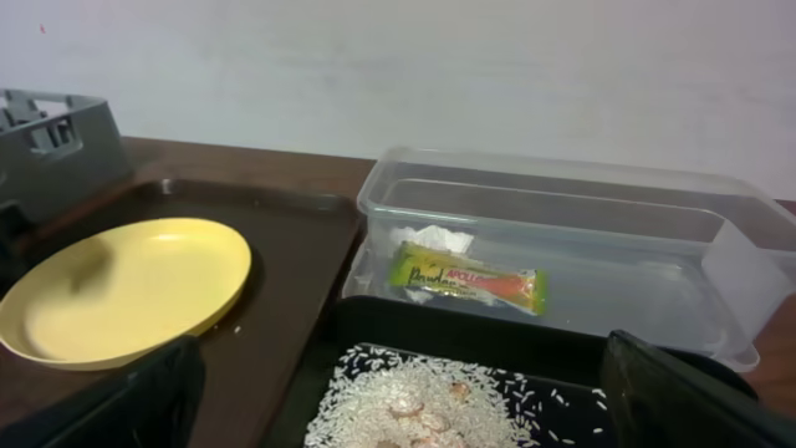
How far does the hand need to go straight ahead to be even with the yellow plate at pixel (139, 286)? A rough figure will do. About 225mm
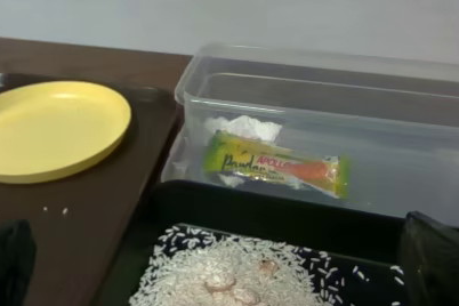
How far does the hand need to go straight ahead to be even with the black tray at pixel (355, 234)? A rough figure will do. About 142mm
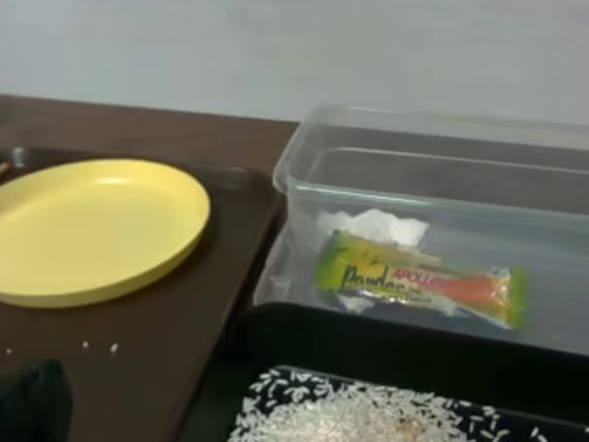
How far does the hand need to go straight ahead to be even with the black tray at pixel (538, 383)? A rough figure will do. About 142mm
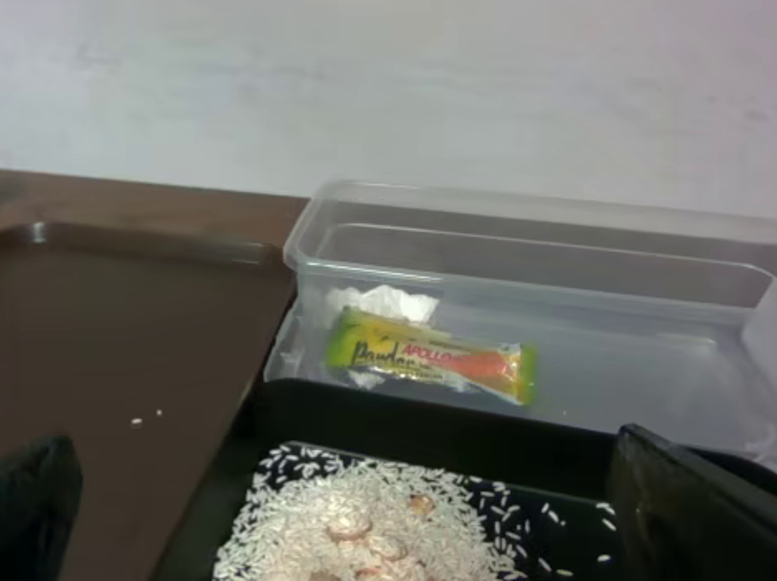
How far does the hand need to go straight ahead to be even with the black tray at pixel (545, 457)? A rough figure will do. About 142mm
